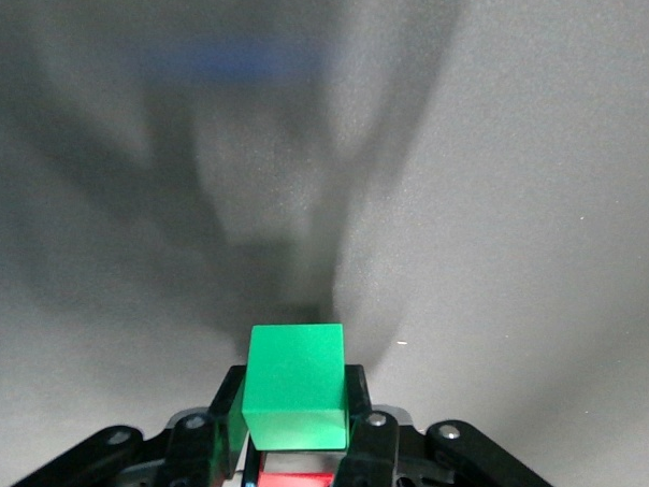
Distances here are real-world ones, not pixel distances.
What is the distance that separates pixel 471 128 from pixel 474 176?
1.9 cm

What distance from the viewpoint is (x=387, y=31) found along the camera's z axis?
0.114 metres

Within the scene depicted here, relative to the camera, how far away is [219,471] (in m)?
0.115

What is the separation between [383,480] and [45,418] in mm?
239

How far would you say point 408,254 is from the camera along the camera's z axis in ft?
0.554

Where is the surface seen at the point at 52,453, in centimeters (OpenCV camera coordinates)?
(-17.9, 13.8, 26.9)

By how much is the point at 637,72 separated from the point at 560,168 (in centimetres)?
3.4

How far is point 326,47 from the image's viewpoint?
0.381 ft

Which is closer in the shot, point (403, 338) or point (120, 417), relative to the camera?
point (403, 338)

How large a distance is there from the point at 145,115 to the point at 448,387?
20.9 centimetres

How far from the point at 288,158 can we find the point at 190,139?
0.103ft

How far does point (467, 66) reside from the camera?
0.122 meters

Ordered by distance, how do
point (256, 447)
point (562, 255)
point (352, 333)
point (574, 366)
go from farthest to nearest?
1. point (574, 366)
2. point (352, 333)
3. point (562, 255)
4. point (256, 447)

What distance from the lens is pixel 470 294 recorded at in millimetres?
187

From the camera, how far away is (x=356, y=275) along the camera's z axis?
0.175 meters

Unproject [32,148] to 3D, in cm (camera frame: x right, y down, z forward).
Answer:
(-9.2, -3.0, 13.0)

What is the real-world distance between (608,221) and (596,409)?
0.168m

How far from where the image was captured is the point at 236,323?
19.1cm

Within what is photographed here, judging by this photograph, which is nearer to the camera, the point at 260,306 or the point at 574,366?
the point at 260,306

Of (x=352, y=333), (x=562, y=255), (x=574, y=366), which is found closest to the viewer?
(x=562, y=255)

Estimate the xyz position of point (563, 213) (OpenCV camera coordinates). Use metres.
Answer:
(0.092, -0.012, 0.159)

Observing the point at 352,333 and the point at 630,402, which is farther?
the point at 630,402

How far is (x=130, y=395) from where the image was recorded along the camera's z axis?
227 millimetres
